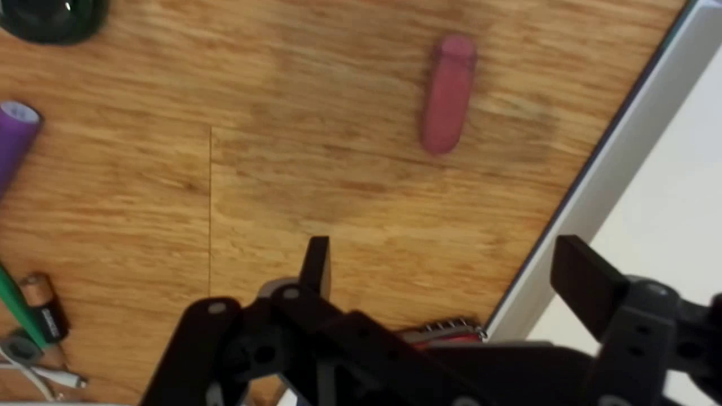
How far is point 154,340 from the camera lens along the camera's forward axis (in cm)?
29.3

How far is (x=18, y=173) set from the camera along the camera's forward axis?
0.24 meters

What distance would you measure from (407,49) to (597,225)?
13.7 centimetres

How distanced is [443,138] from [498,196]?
0.06 metres

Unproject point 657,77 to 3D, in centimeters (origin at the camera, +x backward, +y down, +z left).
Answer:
(-21.3, -6.6, -15.1)

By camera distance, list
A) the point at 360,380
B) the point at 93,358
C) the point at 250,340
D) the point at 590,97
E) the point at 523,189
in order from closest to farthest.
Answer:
the point at 360,380 < the point at 250,340 < the point at 590,97 < the point at 523,189 < the point at 93,358

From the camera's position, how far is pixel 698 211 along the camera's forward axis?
0.21 metres

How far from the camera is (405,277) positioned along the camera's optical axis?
0.884 feet

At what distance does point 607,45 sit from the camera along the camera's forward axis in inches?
8.20

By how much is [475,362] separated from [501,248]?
180mm

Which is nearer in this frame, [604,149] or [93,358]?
[604,149]

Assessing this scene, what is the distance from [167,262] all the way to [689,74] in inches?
12.25

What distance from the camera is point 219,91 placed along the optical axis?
0.717ft

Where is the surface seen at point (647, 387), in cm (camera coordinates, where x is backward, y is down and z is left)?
(-7.3, 3.2, -5.0)

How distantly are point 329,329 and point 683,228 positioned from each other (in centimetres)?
21.7

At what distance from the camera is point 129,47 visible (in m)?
0.21

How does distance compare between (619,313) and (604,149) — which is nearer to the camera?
(619,313)

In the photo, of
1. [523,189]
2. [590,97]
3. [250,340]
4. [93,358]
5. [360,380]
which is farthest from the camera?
[93,358]

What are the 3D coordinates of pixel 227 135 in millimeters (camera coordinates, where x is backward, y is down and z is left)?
(-229, -39, 76)

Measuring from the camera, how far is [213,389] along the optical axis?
0.273ft

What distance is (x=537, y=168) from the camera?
0.24 metres

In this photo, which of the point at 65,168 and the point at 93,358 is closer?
the point at 65,168

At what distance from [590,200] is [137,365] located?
324mm
